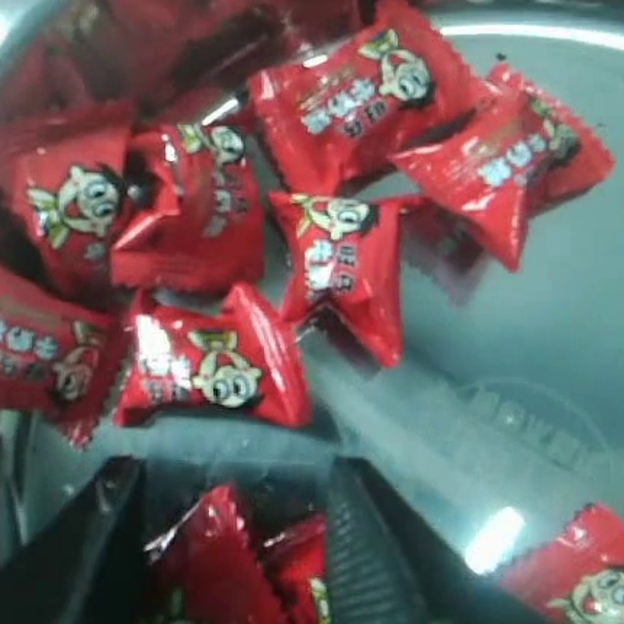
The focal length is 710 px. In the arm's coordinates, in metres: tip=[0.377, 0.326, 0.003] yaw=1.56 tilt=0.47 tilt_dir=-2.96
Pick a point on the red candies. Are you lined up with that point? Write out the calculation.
Red candies: pixel (216, 581)
Spot straight below the gripper: (240, 509)
Offset right in the image ≈ -0.003 m
Offset up in the image ≈ -0.010 m
Image right, in the arm's axes = (cos(yaw), sin(yaw)) = (cos(1.56), sin(1.56)) = (0.011, 1.000)
Image up, in the arm's axes = (-sin(yaw), cos(yaw)) = (-1.000, 0.011)
Move = offset right × image right + offset up × image up = -0.003 × (0.011, 1.000) + (-0.010) × (-1.000, 0.011) = (0.010, -0.003) m
Goal = tip + move = (0.377, 0.326) + (0.010, -0.003) = (0.387, 0.323) m
Distance to move = √(0.010² + (-0.003)²) = 0.010 m
Lined up (within 0.02 m)? 0.010 < 0.02, so yes
